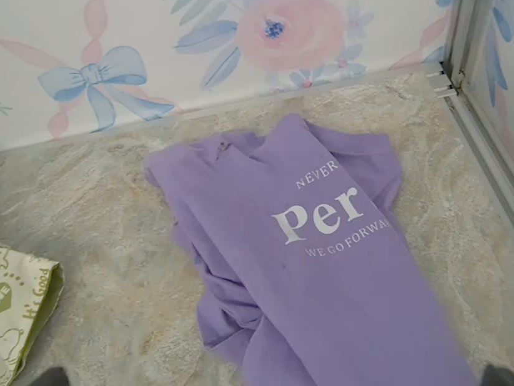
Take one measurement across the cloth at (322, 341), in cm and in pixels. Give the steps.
Physical size: about 17.6 cm
Edges: (240, 371), (437, 300)
Apparent size = sqrt((437 - 240)^2 + (371 - 300)^2) = 209 px
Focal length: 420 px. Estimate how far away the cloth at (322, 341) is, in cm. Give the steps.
Distance = focal length * physical size / apparent size = 420 * 17.6 / 209 = 35.4 cm
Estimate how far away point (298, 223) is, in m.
0.45
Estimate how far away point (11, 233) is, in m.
0.52
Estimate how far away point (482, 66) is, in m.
0.58
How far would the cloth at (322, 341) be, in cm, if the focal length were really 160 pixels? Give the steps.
Distance = focal length * physical size / apparent size = 160 * 17.6 / 209 = 13.5 cm
